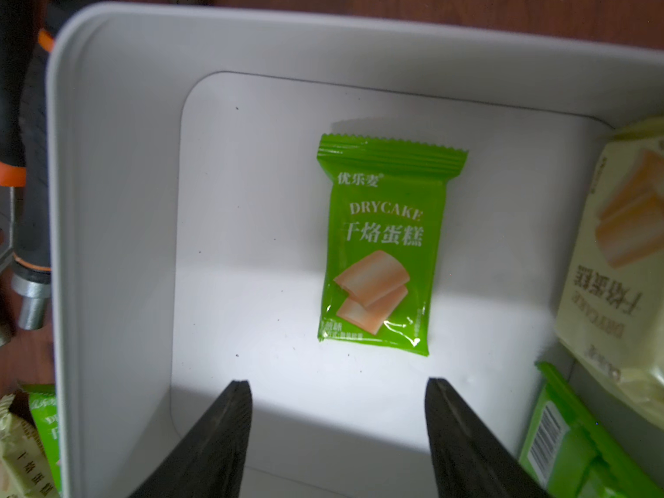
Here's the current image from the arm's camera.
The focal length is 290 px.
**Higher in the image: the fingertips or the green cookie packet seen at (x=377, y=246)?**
The green cookie packet seen at (x=377, y=246).

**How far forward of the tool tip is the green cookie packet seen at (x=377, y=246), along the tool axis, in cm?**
About 4.1 cm.

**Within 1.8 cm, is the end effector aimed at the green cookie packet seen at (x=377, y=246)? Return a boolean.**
False

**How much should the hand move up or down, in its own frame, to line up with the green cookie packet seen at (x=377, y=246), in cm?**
Up by 3.1 cm.

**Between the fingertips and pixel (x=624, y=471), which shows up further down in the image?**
Pixel (x=624, y=471).

